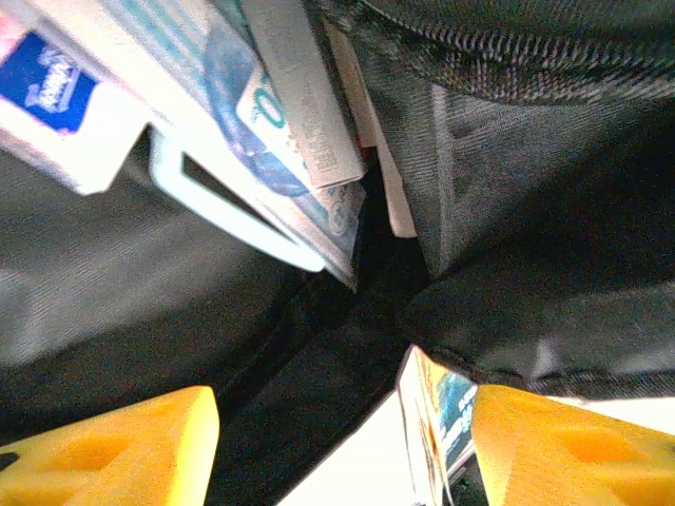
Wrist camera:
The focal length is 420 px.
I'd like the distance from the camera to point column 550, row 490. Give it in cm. About 6.2 centimeters from the camera.
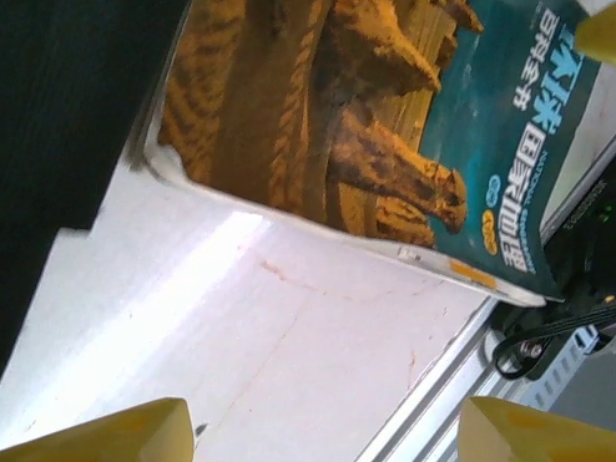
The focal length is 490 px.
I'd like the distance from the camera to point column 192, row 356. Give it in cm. About 19.3 centimeters from the camera.
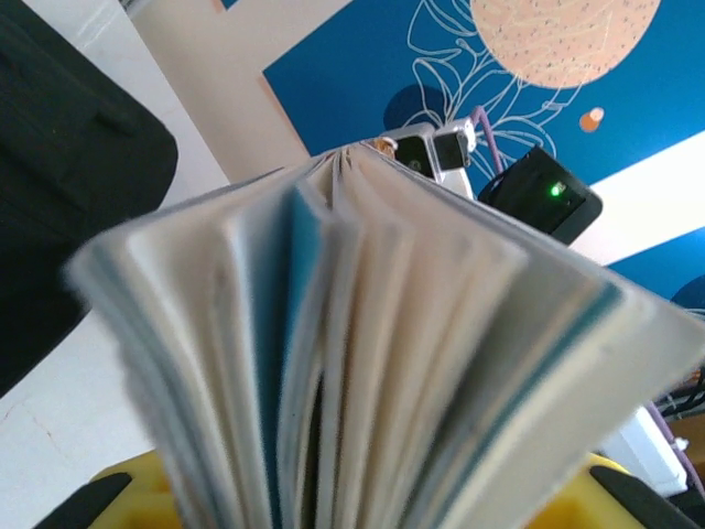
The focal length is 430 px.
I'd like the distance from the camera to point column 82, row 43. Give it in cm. About 58.4 centimeters from the camera.
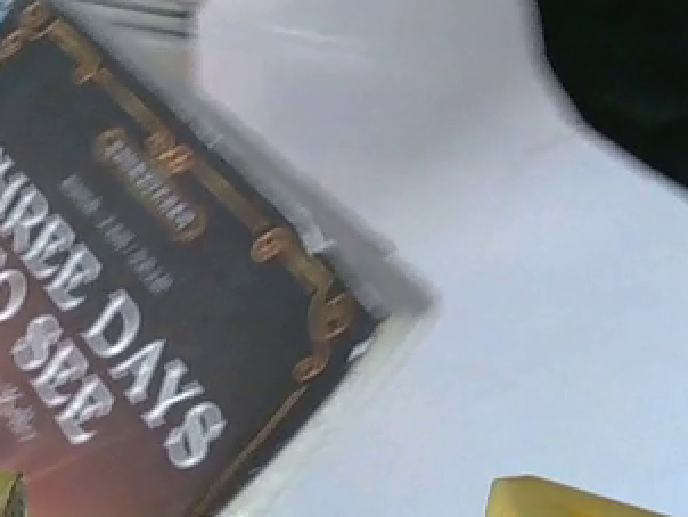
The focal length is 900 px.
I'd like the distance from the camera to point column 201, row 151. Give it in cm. About 19.7 centimeters from the camera.
